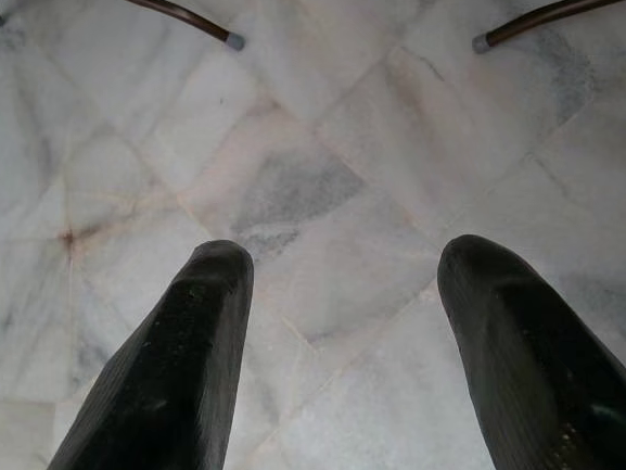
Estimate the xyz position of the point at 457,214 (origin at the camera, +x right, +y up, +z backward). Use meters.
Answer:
(0.215, 0.030, -0.658)

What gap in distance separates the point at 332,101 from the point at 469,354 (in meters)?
0.702

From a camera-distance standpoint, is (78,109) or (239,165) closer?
(239,165)

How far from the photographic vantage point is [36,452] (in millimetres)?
829

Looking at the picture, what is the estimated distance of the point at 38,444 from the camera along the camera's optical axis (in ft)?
2.722

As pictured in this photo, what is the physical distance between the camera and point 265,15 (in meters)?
0.815

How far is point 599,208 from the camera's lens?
1.996 ft

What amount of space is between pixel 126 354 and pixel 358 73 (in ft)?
2.439

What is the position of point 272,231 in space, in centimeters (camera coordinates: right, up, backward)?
(-6.7, 0.4, -73.8)

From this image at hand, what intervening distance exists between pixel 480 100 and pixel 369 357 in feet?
1.398

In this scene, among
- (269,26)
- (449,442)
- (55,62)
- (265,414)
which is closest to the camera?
(449,442)

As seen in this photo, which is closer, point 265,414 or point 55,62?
point 265,414

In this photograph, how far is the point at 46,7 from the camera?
969 millimetres

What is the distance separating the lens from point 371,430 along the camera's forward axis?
650mm

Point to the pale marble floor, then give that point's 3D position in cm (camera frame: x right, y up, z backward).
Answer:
(326, 117), at (2.1, 19.5, -74.2)

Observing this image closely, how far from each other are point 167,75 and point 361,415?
702 mm

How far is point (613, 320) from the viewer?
1.913ft

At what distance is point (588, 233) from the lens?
1.996 feet
